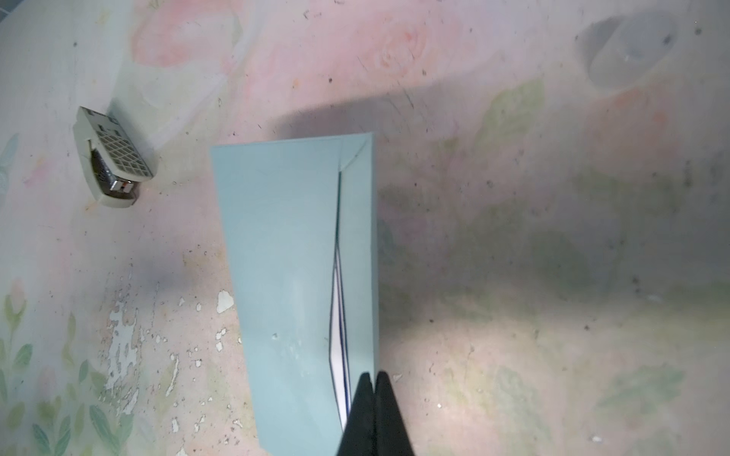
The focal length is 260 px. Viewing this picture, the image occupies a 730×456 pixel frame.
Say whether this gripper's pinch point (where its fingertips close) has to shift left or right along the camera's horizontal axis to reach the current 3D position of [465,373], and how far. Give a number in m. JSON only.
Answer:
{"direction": "right", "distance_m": 0.062}

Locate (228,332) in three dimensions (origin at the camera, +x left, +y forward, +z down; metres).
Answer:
(0.127, 0.229, 0.078)

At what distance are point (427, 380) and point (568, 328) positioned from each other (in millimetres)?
90

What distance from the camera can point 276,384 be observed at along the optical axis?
0.160 metres

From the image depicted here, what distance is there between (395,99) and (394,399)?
7.08 inches

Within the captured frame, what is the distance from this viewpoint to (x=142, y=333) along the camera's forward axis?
10.44 inches

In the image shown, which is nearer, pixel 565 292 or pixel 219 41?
pixel 565 292

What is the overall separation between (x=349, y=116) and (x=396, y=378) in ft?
0.604

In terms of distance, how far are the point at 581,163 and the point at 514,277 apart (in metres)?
0.073

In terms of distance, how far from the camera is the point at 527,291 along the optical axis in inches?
6.16

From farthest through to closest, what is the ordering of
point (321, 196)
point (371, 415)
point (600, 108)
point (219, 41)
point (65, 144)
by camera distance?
1. point (65, 144)
2. point (219, 41)
3. point (600, 108)
4. point (321, 196)
5. point (371, 415)

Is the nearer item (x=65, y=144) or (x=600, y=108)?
(x=600, y=108)

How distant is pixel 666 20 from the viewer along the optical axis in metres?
0.141

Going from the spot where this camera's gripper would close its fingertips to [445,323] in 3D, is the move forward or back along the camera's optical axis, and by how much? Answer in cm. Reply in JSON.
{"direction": "forward", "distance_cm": 7.6}

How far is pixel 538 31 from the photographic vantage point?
161 millimetres

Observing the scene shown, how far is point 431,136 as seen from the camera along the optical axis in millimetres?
179

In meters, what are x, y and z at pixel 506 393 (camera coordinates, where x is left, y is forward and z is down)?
(-0.083, 0.158, 0.088)

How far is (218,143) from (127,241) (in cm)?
15.4

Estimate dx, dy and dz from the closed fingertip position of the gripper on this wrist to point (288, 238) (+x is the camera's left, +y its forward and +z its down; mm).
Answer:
(44, 45, -51)

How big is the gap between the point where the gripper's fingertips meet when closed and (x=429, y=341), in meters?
0.090

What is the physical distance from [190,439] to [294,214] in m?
0.247

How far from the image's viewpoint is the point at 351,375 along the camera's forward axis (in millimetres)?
132

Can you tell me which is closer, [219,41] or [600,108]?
[600,108]

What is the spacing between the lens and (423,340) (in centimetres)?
17.5

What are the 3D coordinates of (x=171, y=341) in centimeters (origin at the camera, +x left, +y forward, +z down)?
(19.5, 25.1, 9.3)

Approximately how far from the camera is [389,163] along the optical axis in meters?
0.188

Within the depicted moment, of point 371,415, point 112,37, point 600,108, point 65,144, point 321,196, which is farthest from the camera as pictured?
point 65,144
